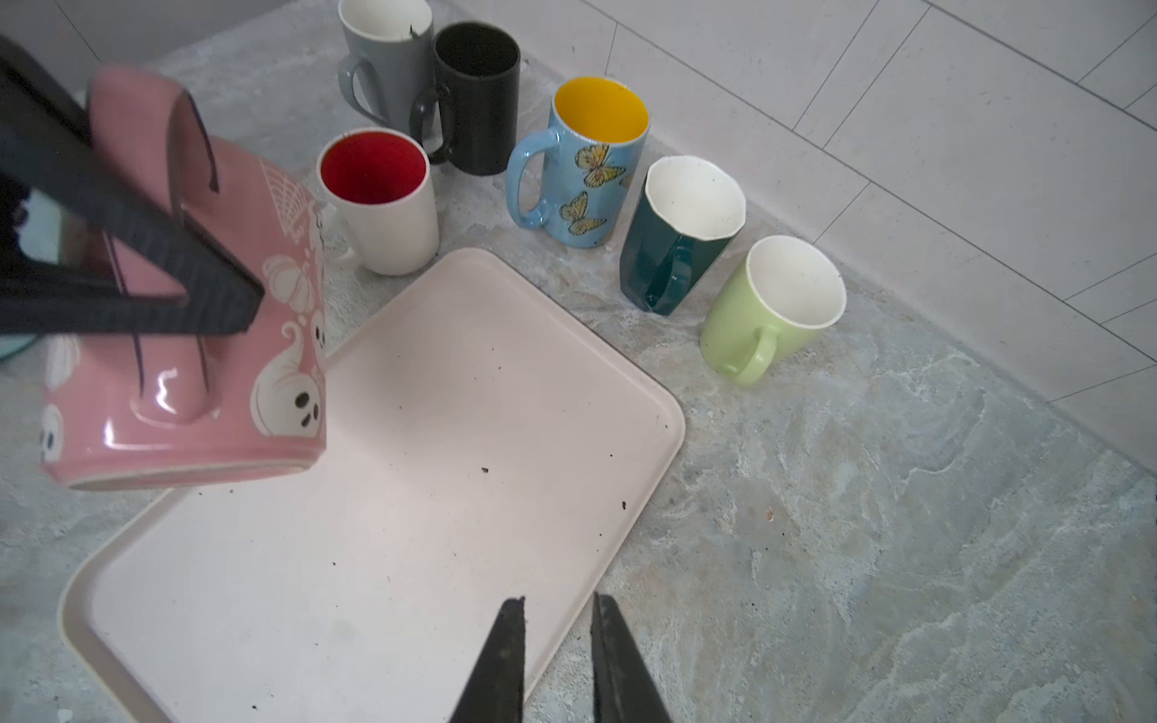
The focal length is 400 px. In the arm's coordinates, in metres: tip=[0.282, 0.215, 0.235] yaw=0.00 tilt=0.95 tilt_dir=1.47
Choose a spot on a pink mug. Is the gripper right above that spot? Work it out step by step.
Pink mug: pixel (163, 410)
Going straight down, the gripper lands at: (511, 615)
Gap right in the image ≈ -0.117 m
Gap up in the image ≈ 0.054 m
Image right, in the arm's axes = (cos(yaw), sin(yaw)) = (cos(0.00), sin(0.00)) = (1.000, 0.000)
Image up, in the arm's axes = (-sin(yaw), cos(yaw)) = (0.000, 1.000)
Move = gap right × image right + gap up × image up = -0.117 × (1.000, 0.000) + 0.054 × (0.000, 1.000) = (-0.117, 0.054) m
Target = tip + move = (0.282, 0.215) + (-0.117, 0.054) = (0.165, 0.269) m
Length of the move = √((-0.117)² + 0.054²) = 0.129 m
Lined up (within 0.02 m)? 0.129 ≥ 0.02, so no
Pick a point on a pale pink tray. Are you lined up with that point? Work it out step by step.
Pale pink tray: pixel (307, 596)
Going straight down, the gripper lands at: (511, 615)
Gap right in the image ≈ -0.138 m
Gap up in the image ≈ 0.012 m
Image right, in the arm's axes = (cos(yaw), sin(yaw)) = (cos(0.00), sin(0.00)) = (1.000, 0.000)
Image up, in the arm's axes = (-sin(yaw), cos(yaw)) = (0.000, 1.000)
Move = gap right × image right + gap up × image up = -0.138 × (1.000, 0.000) + 0.012 × (0.000, 1.000) = (-0.138, 0.012) m
Target = tip + move = (0.282, 0.215) + (-0.138, 0.012) = (0.144, 0.227) m
Length of the move = √((-0.138)² + 0.012²) = 0.139 m
Lined up (within 0.02 m)? 0.139 ≥ 0.02, so no
